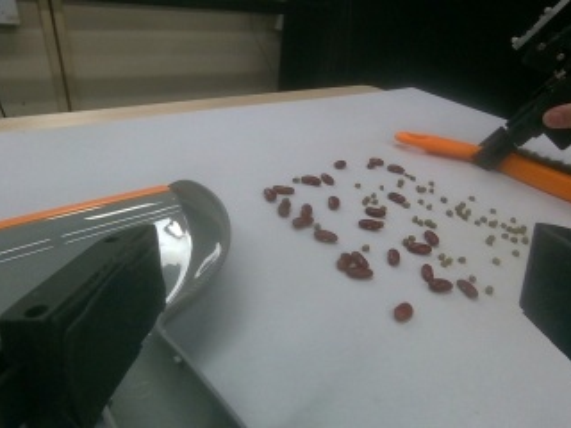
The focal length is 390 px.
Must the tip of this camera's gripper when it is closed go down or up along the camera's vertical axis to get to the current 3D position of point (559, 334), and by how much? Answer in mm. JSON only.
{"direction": "down", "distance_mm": 18}

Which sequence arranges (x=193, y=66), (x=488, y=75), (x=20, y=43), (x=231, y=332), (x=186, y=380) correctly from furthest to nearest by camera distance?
1. (x=193, y=66)
2. (x=20, y=43)
3. (x=488, y=75)
4. (x=231, y=332)
5. (x=186, y=380)

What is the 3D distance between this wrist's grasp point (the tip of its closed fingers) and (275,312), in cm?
10.0

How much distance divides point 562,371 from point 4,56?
4.871ft

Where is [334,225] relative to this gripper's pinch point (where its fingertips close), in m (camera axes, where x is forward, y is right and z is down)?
(0.164, 0.020, 0.001)

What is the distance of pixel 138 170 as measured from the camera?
0.316m

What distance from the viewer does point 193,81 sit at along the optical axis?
1575 mm

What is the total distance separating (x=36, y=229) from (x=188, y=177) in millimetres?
115

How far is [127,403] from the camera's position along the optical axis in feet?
0.497

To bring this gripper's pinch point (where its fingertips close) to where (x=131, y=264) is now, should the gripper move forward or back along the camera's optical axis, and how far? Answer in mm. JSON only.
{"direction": "back", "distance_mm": 35}

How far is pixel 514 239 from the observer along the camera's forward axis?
0.283 metres

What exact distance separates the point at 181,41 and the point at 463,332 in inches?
60.59

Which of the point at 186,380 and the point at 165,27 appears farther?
the point at 165,27

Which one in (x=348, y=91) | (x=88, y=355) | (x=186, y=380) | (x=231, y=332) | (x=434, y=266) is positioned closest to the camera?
(x=88, y=355)

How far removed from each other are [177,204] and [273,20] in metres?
1.617

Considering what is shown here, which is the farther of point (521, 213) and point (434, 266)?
point (521, 213)

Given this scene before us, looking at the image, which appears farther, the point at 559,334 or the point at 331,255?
the point at 331,255

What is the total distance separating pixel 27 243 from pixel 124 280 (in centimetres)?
18.5

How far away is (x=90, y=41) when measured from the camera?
130.0cm

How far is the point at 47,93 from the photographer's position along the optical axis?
1.291 meters

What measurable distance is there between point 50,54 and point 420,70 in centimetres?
113.3

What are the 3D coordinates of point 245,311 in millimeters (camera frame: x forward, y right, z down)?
(200, -20, 50)

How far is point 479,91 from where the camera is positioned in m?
0.870

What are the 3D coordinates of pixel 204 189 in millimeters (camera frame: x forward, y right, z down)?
(252, -52, -16)

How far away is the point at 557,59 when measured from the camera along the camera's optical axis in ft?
1.118

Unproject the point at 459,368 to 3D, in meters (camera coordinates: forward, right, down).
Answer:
(0.181, 0.084, 0.074)

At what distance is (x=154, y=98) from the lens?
4.978 ft
